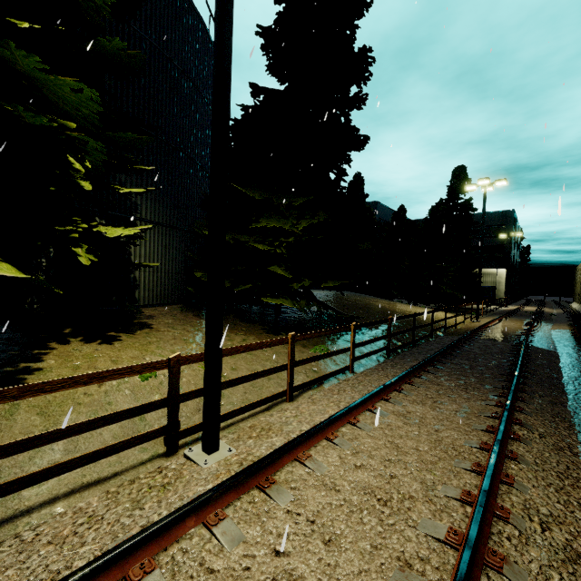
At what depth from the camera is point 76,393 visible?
467 cm

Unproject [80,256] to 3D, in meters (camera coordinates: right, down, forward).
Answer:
(-4.17, -0.68, 5.77)

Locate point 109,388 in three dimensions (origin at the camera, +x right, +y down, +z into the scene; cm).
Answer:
(-311, 167, 498)

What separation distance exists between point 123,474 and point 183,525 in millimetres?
1533

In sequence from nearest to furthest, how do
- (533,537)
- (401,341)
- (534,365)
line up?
1. (533,537)
2. (534,365)
3. (401,341)

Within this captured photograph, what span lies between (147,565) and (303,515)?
143 cm

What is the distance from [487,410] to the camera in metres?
5.65

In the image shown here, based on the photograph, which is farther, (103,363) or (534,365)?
(534,365)

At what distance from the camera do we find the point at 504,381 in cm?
744

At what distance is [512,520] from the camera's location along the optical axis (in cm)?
296

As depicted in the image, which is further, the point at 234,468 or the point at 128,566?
the point at 234,468

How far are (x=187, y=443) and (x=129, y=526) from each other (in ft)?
5.60

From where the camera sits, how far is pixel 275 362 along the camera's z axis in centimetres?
774

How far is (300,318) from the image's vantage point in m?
12.7

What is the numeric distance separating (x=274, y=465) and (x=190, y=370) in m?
3.42

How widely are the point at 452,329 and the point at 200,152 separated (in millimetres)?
16467

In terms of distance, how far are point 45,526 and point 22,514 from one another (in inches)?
17.7

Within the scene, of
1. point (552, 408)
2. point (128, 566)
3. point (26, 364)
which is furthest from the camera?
point (552, 408)

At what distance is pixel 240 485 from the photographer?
3.20 metres

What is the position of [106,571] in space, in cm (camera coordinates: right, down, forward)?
(-140, 214, 221)

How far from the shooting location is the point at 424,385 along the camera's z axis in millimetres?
6969

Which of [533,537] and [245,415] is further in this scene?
[245,415]

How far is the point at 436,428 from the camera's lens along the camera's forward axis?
4.87 m
